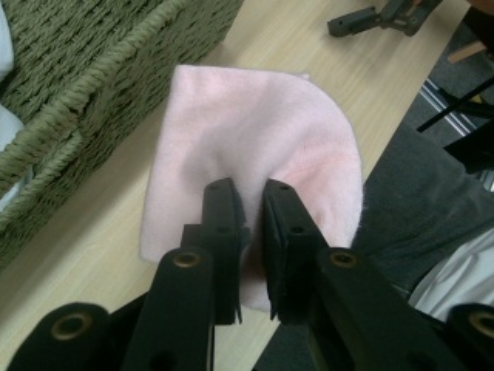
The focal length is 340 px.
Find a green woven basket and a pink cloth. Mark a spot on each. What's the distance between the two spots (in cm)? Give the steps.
Green woven basket: pixel (111, 57), depth ≈ 12.2 cm
Pink cloth: pixel (257, 127), depth ≈ 11.8 cm
Offset in the image plane ≈ 5.9 cm
Depth offset = 12.2 - 11.8 = 0.4 cm
Total distance = √(offset in the image plane² + depth offset²) = √(5.9² + 0.4²) = 5.9 cm
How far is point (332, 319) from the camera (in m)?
0.063
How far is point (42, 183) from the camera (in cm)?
15.2
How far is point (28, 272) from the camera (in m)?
0.209
